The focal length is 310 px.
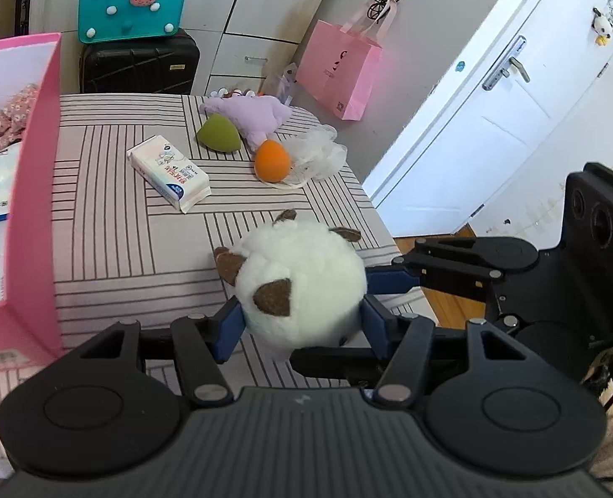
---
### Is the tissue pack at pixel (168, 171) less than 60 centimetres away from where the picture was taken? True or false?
true

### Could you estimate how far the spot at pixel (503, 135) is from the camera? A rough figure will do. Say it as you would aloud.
ninety-nine centimetres

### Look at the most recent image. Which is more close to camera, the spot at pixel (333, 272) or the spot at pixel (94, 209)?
the spot at pixel (333, 272)

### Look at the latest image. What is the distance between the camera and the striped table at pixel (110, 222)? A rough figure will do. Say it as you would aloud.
twenty-three centimetres

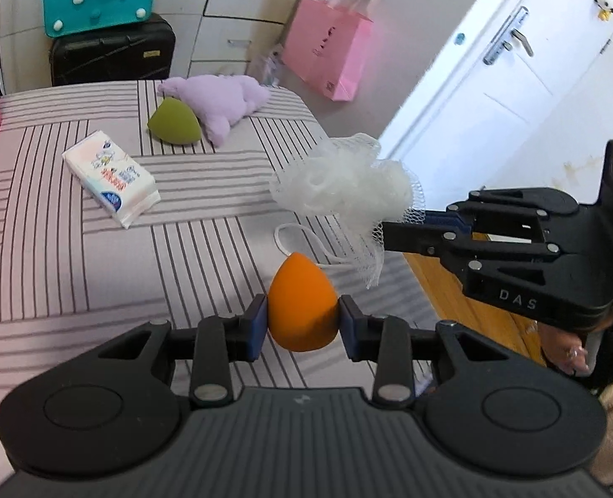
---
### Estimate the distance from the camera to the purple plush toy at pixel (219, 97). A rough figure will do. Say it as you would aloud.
twenty-eight centimetres

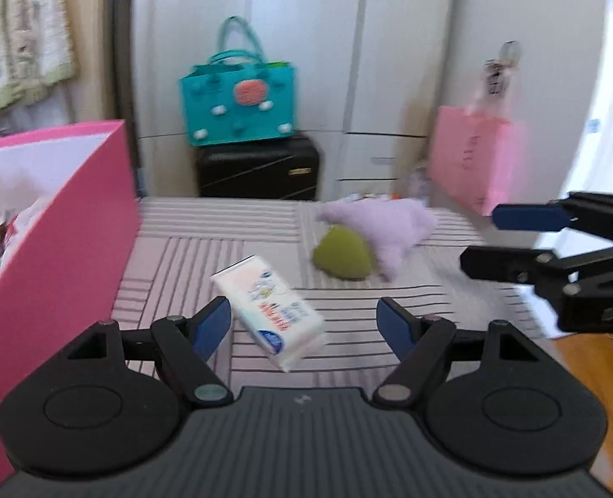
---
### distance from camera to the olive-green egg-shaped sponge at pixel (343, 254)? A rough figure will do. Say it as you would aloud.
twenty-five centimetres

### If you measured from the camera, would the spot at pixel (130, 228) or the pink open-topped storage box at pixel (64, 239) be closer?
the pink open-topped storage box at pixel (64, 239)

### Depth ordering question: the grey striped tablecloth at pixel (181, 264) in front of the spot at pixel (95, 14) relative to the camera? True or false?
true

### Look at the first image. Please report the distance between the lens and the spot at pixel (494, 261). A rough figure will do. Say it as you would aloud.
sixteen centimetres

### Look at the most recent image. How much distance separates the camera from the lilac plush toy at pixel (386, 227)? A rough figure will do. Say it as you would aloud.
twenty-eight centimetres

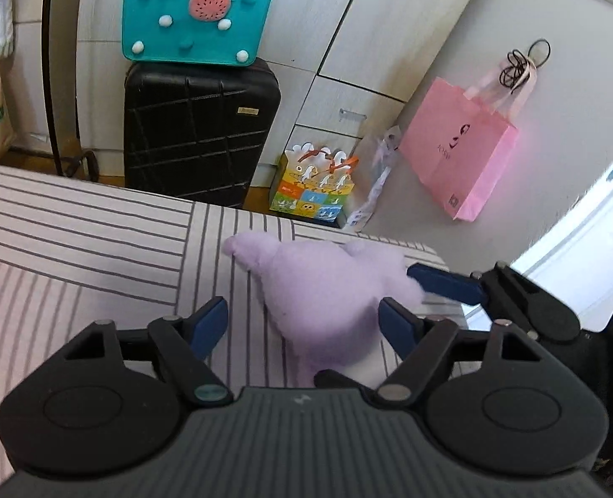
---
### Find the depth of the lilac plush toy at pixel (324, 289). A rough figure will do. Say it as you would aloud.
sixteen centimetres

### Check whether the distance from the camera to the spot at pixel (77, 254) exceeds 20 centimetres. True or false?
false

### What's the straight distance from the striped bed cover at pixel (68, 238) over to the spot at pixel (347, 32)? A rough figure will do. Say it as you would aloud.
eighty-five centimetres

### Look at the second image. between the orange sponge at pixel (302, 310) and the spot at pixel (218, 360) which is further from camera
the orange sponge at pixel (302, 310)

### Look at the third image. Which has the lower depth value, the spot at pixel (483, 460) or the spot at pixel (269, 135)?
the spot at pixel (483, 460)

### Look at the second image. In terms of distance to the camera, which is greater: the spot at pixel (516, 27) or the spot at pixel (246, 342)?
the spot at pixel (516, 27)

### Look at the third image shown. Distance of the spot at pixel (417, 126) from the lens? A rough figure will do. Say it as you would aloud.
one hundred seven centimetres

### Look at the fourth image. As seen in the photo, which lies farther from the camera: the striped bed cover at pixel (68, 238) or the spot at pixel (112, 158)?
the spot at pixel (112, 158)

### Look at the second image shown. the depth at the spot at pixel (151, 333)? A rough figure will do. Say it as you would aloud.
nine centimetres

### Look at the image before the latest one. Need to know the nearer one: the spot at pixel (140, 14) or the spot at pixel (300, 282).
the spot at pixel (300, 282)

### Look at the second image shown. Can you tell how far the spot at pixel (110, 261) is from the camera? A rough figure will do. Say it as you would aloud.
nineteen centimetres

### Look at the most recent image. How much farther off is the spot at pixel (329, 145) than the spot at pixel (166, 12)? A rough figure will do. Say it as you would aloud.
sixty-two centimetres

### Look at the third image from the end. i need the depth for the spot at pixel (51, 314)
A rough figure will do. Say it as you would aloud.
fifteen centimetres

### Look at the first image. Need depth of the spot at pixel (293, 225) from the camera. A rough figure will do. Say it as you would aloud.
sixteen centimetres

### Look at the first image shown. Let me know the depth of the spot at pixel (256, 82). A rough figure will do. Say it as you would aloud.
one hundred eighteen centimetres

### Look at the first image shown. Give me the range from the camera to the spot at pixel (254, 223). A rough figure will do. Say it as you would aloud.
thirty-one centimetres

